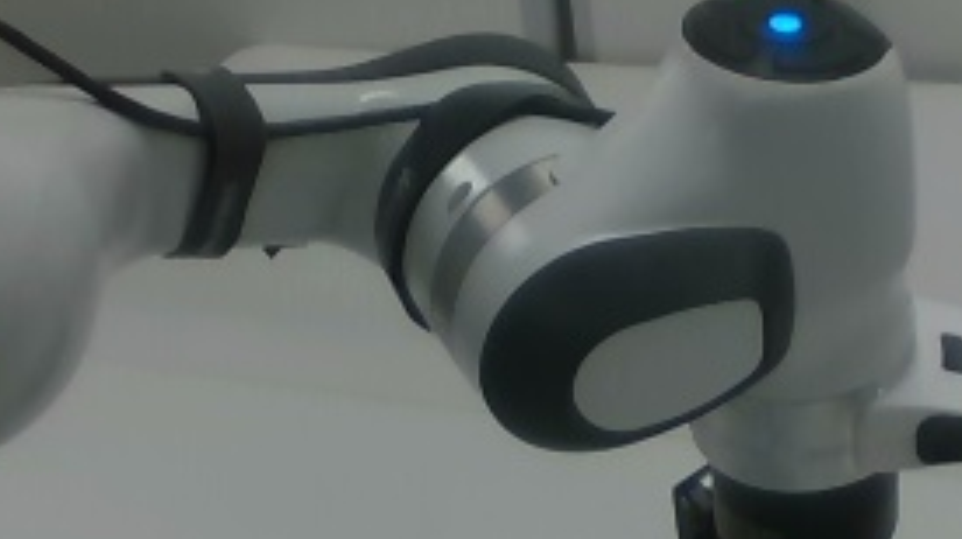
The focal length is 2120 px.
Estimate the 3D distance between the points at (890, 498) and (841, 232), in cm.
14.7
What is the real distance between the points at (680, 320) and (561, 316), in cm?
4.0
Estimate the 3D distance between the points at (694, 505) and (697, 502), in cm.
0.2
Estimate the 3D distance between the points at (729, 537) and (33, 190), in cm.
34.4
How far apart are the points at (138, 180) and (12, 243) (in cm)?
11.5
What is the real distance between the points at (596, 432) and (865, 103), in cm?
14.0
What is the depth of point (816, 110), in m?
0.691
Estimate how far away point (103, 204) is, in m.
0.659
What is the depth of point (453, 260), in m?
0.720
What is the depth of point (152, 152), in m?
0.712
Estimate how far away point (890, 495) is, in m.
0.831
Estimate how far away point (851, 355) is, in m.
0.761
